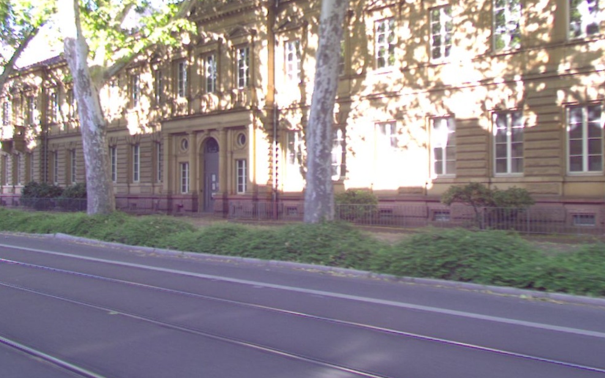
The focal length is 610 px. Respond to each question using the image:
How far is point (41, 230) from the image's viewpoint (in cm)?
1970

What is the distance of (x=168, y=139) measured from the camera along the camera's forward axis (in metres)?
32.8

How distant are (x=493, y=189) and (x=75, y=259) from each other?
581 inches

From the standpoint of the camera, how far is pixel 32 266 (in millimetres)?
12073

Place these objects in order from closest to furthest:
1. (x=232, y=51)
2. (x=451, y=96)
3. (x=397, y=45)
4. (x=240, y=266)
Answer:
(x=240, y=266) → (x=451, y=96) → (x=397, y=45) → (x=232, y=51)

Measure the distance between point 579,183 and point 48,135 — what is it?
35838 mm

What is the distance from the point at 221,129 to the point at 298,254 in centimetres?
1803

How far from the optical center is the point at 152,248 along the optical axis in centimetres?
1597

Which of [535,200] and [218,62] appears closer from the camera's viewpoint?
[535,200]

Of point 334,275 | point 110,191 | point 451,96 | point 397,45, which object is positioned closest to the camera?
point 334,275

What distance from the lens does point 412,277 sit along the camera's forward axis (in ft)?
34.5

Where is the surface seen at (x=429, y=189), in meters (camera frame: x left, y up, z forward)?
(-4.85, -0.01, 23.75)

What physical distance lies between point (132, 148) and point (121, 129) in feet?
4.37

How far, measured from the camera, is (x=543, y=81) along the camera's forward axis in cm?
2090

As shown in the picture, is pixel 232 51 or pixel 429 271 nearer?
pixel 429 271

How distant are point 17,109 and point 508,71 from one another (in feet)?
125

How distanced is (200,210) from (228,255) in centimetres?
1796

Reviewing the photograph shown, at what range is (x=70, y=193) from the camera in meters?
35.2

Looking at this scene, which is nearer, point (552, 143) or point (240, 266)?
point (240, 266)

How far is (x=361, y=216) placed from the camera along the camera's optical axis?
22.6 meters

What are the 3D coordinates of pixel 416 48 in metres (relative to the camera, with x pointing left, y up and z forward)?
(-4.46, 5.36, 24.04)

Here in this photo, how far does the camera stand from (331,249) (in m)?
12.3

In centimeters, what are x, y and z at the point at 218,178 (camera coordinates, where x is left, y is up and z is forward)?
(428, 54, 3071)
